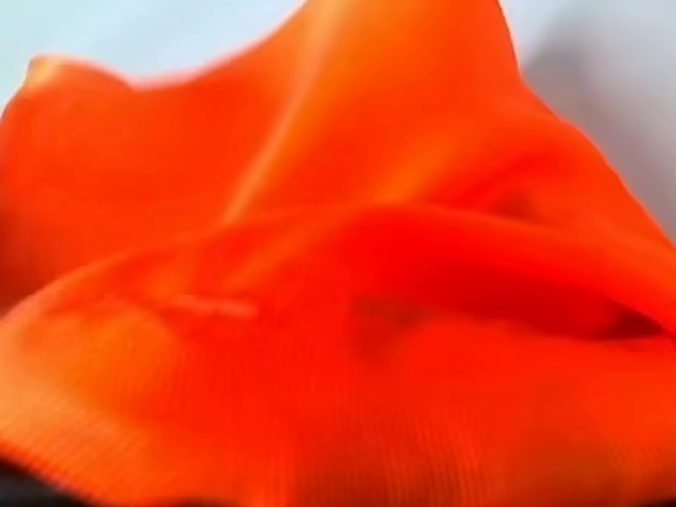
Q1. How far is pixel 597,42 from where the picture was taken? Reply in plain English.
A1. Along the camera's viewing axis, pixel 597,42 is 20.3 cm out.

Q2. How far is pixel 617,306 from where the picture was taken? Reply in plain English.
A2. Along the camera's viewing axis, pixel 617,306 is 7.4 cm out.

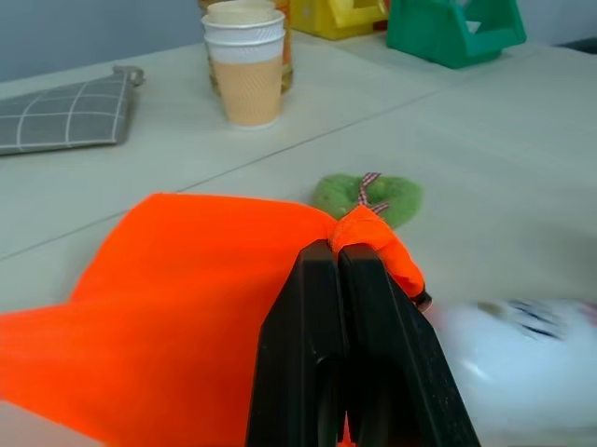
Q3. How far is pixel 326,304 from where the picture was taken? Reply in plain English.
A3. Along the camera's viewing axis, pixel 326,304 is 6.7 cm out.

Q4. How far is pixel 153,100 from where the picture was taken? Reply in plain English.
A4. Along the camera's viewing axis, pixel 153,100 is 43.8 cm out.

